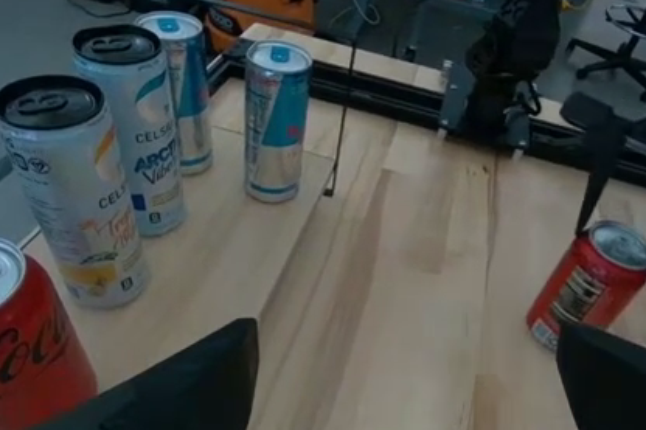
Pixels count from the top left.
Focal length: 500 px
A time-of-flight sensor at the camera times light round trips. Which gives the shorter round trip: the silver can at pixel column 50, row 107 or the blue can at pixel column 277, row 61?
the silver can

If I tell a helper to swap the silver can at pixel column 50, row 107 with the blue can at pixel column 277, row 61, in which direction would they carry the silver can at pixel column 50, row 107 across the image, right or left?
right

Suppose the picture is shown in a mirror. Does the silver can at pixel column 50, row 107 then appear on the left?
no

An arrow in the image starts at the blue can at pixel column 277, row 61 and ends at the slim blue-and-silver can at pixel column 177, row 28. Ignoring vertical movement, which way does it point, right or left?
left

